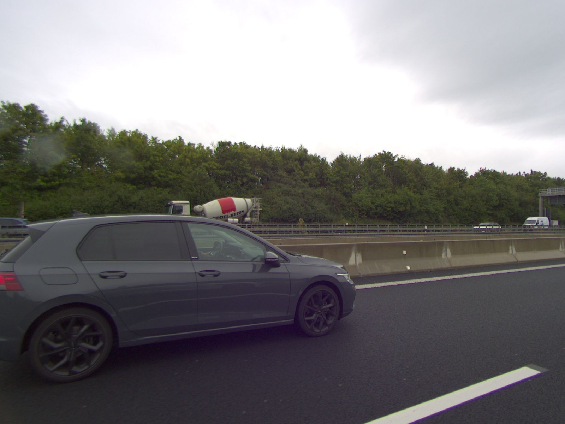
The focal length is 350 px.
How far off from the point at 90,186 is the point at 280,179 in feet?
87.2

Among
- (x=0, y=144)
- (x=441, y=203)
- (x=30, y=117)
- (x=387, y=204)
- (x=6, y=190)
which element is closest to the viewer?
(x=6, y=190)

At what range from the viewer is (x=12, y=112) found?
42.2 metres

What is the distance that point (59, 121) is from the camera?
4161cm

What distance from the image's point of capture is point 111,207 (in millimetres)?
38764

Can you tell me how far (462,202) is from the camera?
221ft

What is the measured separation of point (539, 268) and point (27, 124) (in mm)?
50378

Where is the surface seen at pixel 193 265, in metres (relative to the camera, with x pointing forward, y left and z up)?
(3.67, 0.93, -0.53)

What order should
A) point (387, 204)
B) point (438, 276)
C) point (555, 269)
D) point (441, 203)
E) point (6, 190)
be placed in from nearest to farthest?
point (438, 276) < point (555, 269) < point (6, 190) < point (387, 204) < point (441, 203)

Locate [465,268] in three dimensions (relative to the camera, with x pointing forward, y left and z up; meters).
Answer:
(9.71, -5.21, -1.54)

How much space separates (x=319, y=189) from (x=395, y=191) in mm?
14608

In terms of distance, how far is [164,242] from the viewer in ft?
11.7

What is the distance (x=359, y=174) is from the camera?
212 feet

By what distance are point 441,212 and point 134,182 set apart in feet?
177

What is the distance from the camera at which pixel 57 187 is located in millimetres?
38748

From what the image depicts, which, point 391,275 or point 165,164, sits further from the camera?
point 165,164

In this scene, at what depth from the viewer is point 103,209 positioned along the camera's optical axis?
1517 inches

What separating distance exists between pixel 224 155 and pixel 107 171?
15.3m

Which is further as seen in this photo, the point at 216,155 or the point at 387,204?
the point at 387,204

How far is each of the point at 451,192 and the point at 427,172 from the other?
8183mm

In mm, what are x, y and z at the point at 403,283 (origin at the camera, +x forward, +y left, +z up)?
(7556, -2669, -1520)

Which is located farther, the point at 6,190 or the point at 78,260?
the point at 6,190

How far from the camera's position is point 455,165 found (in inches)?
2996
